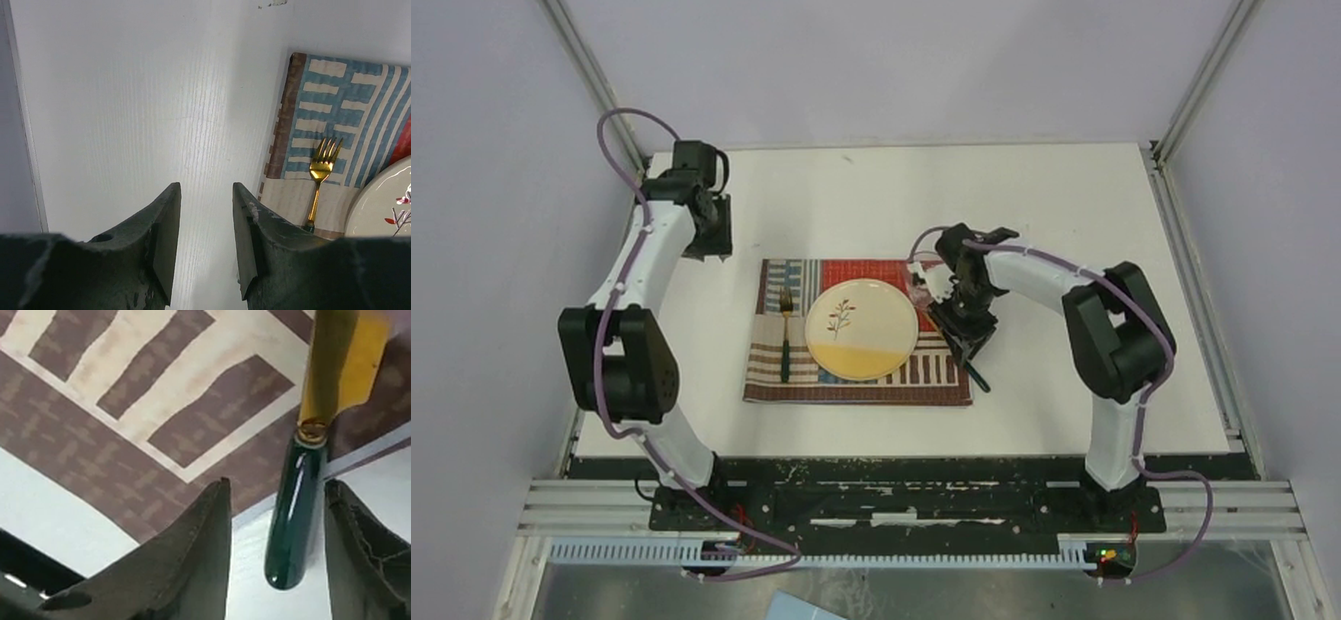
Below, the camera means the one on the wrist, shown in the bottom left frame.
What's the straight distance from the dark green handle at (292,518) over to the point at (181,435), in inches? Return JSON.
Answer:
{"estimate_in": 1.6}
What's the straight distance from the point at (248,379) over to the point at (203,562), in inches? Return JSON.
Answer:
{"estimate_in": 2.3}
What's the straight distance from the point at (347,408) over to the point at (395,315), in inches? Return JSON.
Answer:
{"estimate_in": 1.2}
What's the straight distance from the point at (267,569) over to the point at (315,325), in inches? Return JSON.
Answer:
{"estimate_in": 3.9}
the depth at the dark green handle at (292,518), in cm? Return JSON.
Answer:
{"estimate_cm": 16.5}
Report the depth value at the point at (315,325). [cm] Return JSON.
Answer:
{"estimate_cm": 11.7}
